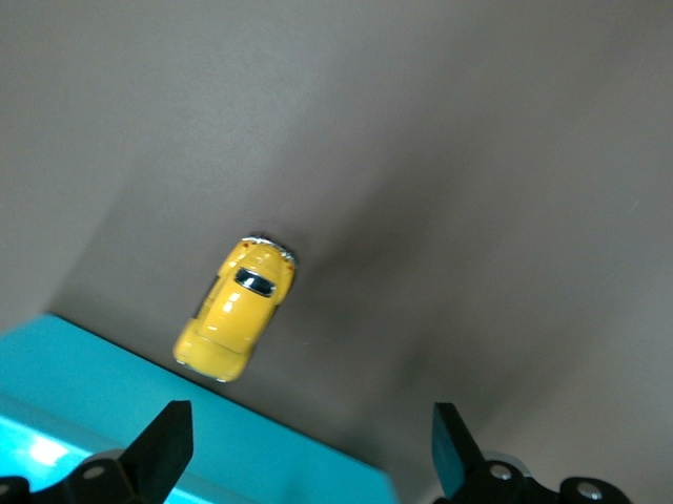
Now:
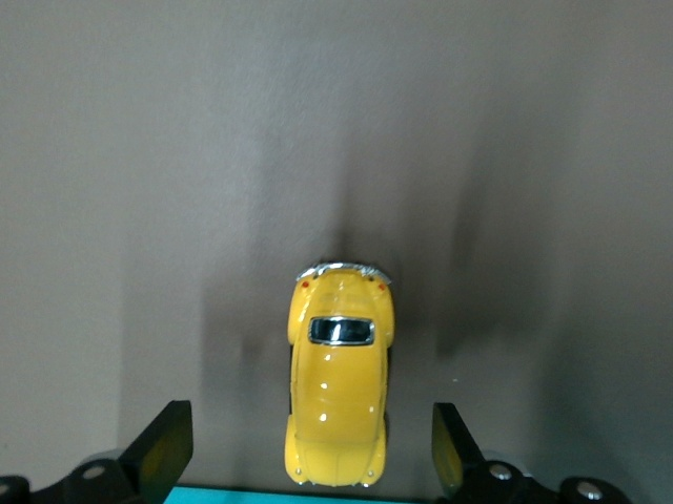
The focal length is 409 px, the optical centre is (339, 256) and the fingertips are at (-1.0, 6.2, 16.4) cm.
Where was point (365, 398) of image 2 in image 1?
[247, 329]
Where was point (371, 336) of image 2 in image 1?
[270, 293]
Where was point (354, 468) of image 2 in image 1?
[219, 367]
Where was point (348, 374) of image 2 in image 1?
[244, 309]
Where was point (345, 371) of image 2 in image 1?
[243, 306]
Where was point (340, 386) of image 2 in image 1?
[236, 314]
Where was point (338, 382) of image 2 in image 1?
[236, 311]
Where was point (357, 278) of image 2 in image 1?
[278, 256]
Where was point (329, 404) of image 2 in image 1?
[224, 322]
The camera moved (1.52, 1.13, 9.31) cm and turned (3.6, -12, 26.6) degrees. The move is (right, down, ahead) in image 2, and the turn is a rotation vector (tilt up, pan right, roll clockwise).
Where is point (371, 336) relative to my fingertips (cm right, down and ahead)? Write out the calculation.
Same point in image 1: (270, 293)
Lens distortion: small, but there's too little parallax to triangulate reliably
Estimated depth ≈ 15.5 cm
Right of the camera = (x - centre x) × depth / focal length = (371 - 339) × 15.5 / 409 = 1.2 cm
Down from the camera = (y - centre y) × depth / focal length = (336 - 256) × 15.5 / 409 = 3.0 cm
From the fingertips = (right, down, depth) - fingertips = (1.2, 3.0, 15.5) - (-1.0, 6.2, 16.4) = (2.2, -3.2, -0.9) cm
Between the fingers? no
